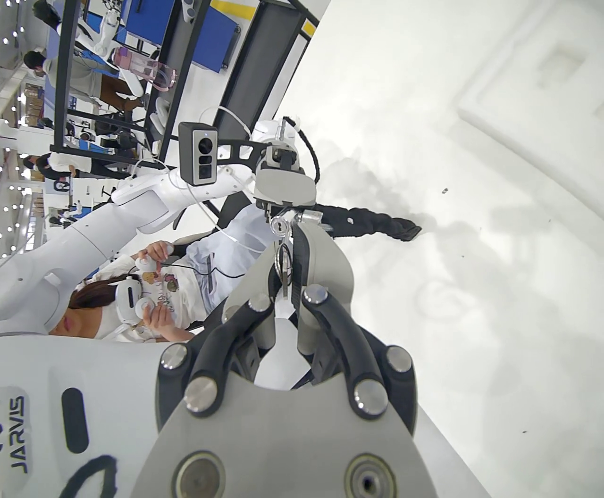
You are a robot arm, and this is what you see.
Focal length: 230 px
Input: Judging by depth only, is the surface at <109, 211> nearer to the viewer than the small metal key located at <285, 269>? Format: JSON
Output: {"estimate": false}
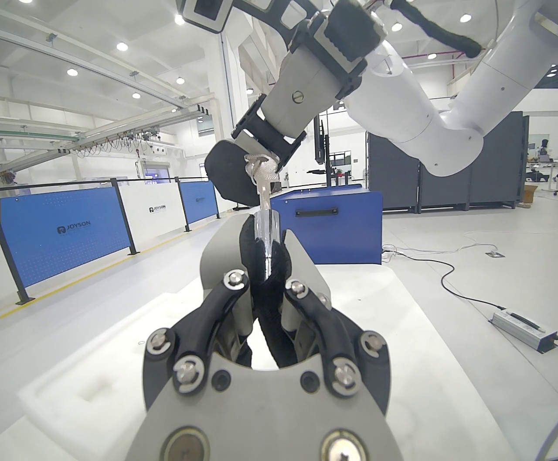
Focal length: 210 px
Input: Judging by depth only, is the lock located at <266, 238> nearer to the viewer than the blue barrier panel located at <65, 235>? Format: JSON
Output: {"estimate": true}
